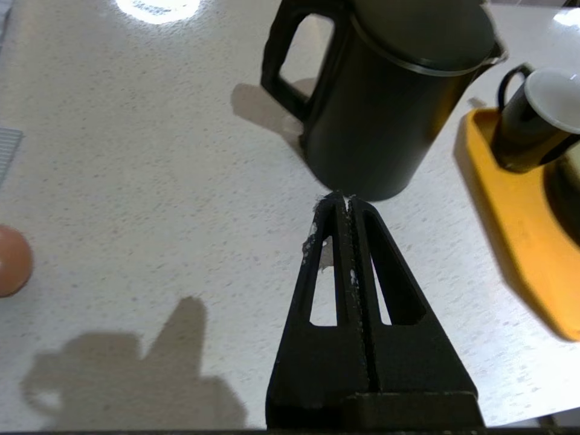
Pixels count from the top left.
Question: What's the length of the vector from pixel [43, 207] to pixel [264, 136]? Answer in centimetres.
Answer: Roughly 23.1 cm.

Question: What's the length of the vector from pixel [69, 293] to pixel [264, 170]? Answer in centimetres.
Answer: Roughly 21.9 cm.

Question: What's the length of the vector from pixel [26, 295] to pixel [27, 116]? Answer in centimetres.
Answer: Roughly 19.4 cm.

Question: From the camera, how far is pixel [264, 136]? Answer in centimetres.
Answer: Roughly 44.9 cm.

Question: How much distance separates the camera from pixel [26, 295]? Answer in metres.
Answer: Roughly 0.347 m.

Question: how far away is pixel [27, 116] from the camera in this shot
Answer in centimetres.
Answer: Roughly 42.2 cm.

